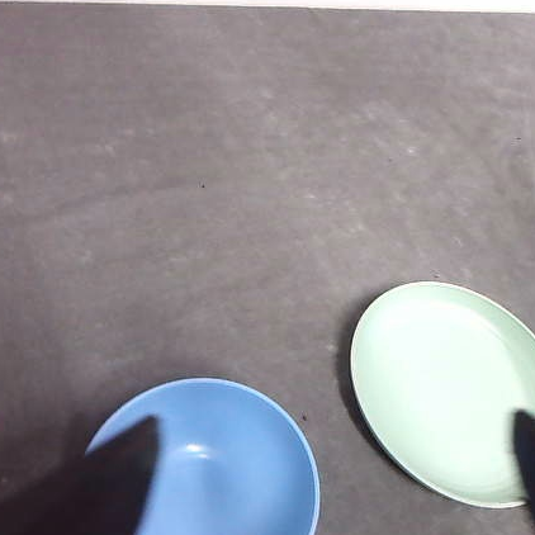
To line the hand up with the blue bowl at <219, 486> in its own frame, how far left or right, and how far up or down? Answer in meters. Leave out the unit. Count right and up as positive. [-0.078, -0.182]
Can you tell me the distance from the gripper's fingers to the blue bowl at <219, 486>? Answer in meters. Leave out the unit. 0.285
